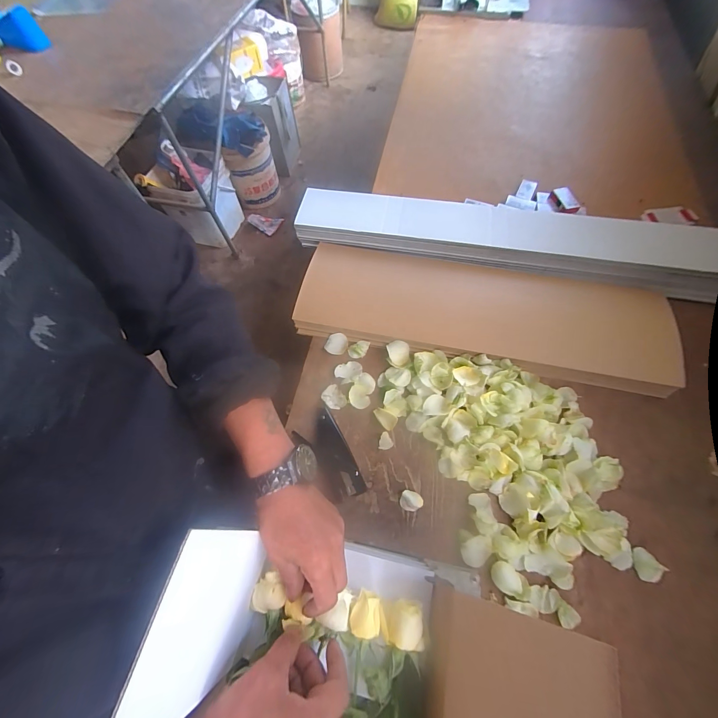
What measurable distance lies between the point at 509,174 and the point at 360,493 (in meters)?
0.89

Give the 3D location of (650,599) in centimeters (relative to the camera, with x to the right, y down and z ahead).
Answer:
(41.2, 34.0, 45.4)

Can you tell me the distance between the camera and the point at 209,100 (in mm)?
1453

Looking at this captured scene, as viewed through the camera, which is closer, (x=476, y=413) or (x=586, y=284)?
(x=476, y=413)

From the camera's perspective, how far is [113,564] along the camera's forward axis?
19.9 cm

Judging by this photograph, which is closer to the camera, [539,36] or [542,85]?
[542,85]

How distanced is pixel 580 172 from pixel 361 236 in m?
0.67

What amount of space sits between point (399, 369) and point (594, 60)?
1366 millimetres

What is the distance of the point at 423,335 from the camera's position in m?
0.59

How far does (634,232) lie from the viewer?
65.6cm

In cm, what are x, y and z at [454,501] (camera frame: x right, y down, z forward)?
(15.4, 22.9, 51.7)

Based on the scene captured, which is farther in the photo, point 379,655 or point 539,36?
point 539,36

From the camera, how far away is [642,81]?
106.6 cm

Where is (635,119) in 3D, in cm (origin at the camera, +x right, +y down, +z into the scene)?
(82.9, -71.9, 96.3)

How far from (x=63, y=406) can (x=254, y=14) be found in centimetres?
244.2

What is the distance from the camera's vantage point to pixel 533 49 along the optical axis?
113.3 centimetres

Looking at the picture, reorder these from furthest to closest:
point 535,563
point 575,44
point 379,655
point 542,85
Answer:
point 575,44, point 542,85, point 535,563, point 379,655

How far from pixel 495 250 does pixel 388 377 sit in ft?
1.17

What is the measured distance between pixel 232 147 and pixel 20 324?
5.366 feet

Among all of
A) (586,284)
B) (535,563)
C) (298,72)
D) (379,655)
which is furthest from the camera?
(298,72)

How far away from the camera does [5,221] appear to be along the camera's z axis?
14.2 cm

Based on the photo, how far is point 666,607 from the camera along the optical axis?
1.478 feet

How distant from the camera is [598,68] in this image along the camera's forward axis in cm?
106.9
